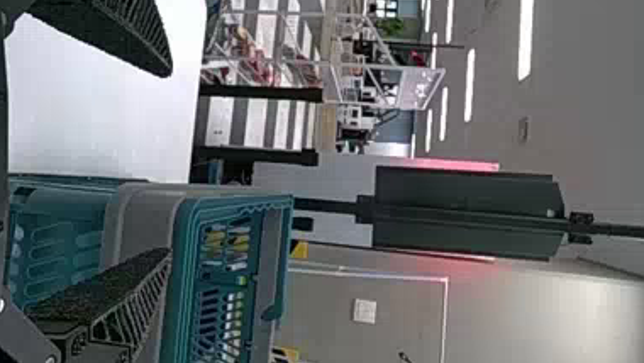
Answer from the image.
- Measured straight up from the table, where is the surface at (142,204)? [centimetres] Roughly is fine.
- Its height is 21cm.
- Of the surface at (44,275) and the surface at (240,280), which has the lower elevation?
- The surface at (44,275) is lower.
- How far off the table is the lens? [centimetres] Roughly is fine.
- The camera is at 36cm.
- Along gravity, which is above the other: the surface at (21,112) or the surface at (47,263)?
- The surface at (47,263) is higher.
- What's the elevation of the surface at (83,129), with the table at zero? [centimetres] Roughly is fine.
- It's 0cm up.
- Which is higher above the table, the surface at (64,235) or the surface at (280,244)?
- It's the surface at (280,244).
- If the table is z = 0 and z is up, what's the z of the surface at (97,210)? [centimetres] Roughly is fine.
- Its height is 17cm.
